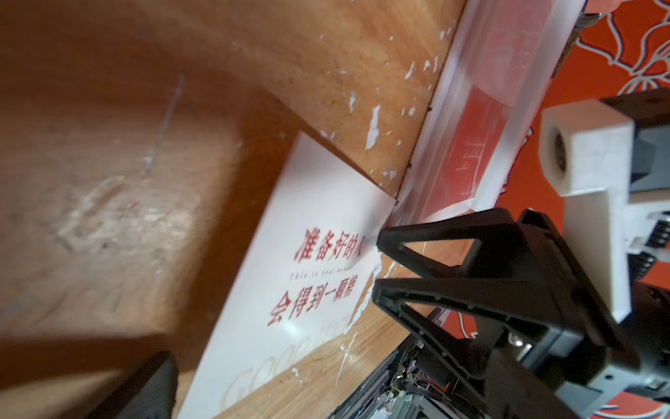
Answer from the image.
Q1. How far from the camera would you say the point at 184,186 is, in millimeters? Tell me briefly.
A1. That's 77 millimeters.

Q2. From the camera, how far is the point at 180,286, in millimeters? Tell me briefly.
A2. Depth: 90 millimeters.

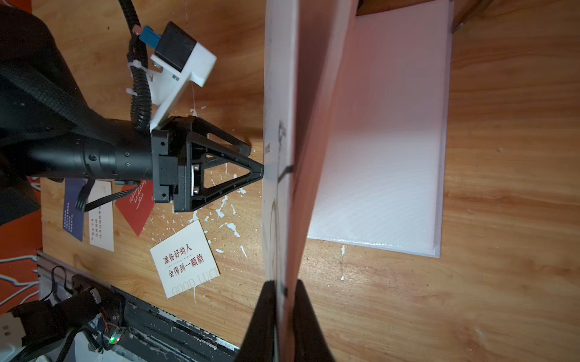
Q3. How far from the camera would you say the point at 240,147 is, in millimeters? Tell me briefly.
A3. That's 244 millimeters.

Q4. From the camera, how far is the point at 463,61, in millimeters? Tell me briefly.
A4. Depth: 204 millimeters.

